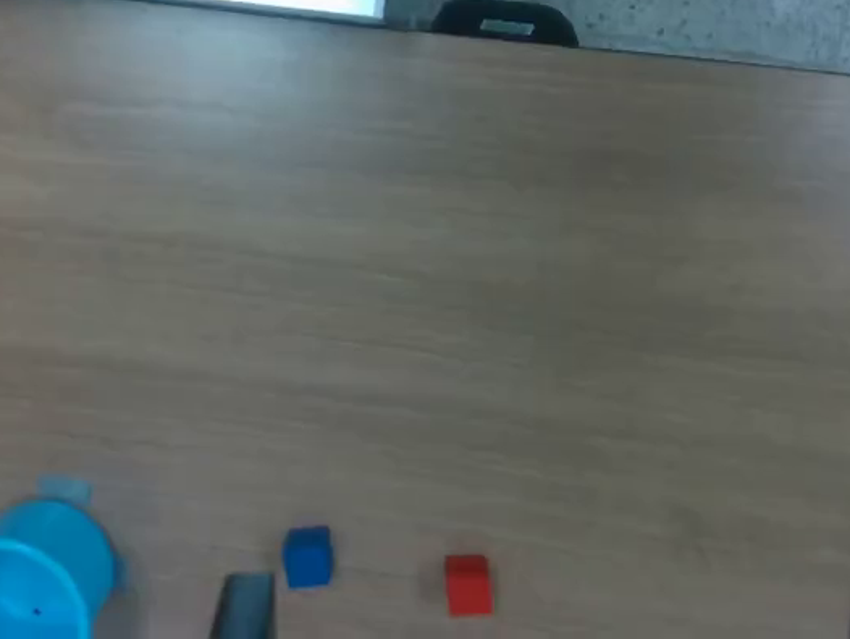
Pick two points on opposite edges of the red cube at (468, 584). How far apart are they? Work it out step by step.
Physical size ≈ 2.5 cm
Edge pixels: (446, 586), (489, 584)
Apparent size = sqrt((489 - 446)^2 + (586 - 584)^2) = 43 px
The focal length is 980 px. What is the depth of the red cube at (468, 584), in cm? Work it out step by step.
Depth = focal length * physical size / apparent size = 980 * 2.5 / 43 = 57.0 cm
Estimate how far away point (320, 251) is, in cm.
57.6
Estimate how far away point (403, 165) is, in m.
0.563
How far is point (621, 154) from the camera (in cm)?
55.3
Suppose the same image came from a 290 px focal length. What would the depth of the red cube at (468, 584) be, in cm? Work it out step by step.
Depth = focal length * physical size / apparent size = 290 * 2.5 / 43 = 16.9 cm
